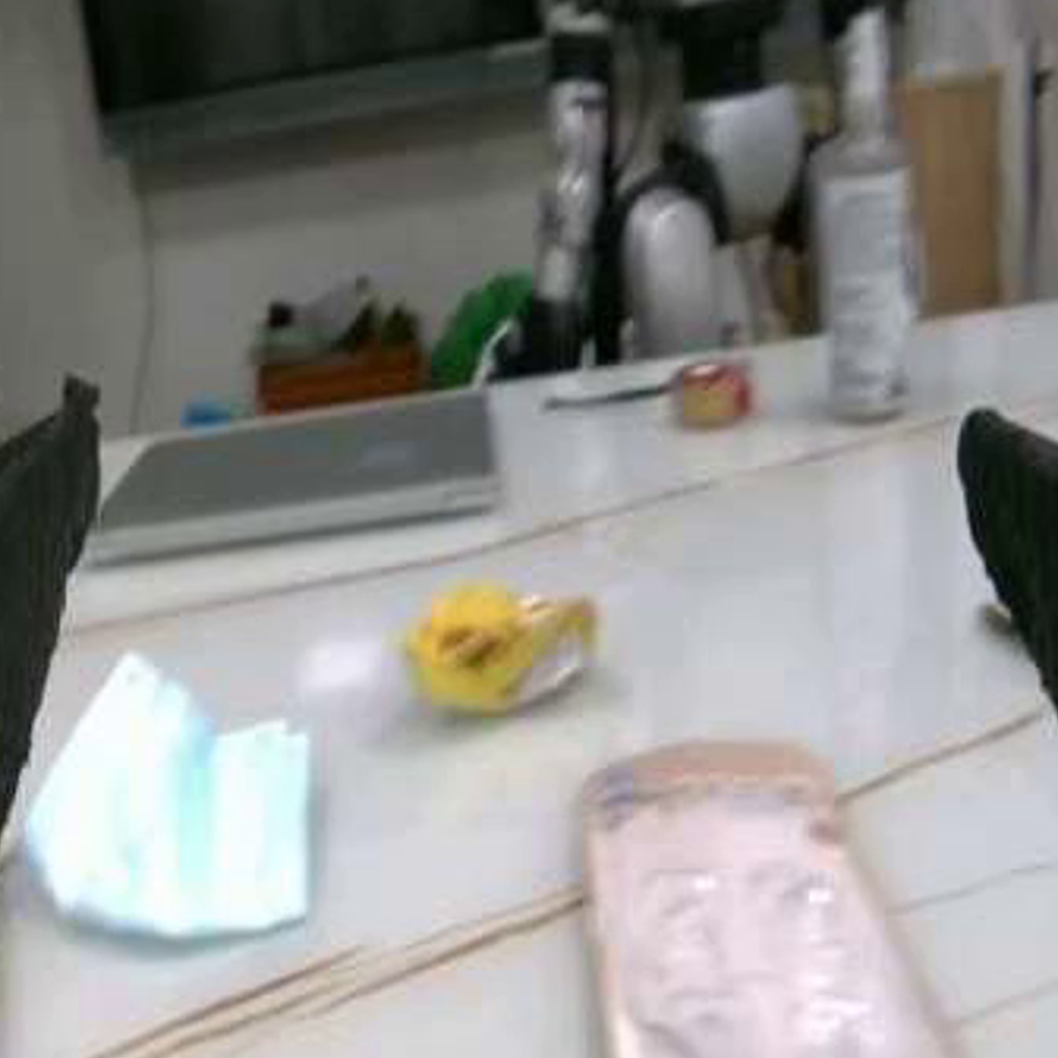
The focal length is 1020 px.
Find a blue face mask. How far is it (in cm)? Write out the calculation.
Position in the image: (168, 823)
Edge pixels: (55, 764), (307, 879)
Span in pixels = sqrt((307 - 55)^2 + (879 - 764)^2) = 277 px
Real span ≈ 12.5 cm
Depth = focal length * real span / span in pixels = 1020 * 12.5 / 277 = 46.0 cm
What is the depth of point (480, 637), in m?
0.524
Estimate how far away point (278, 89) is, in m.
2.428
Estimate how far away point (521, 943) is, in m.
0.400
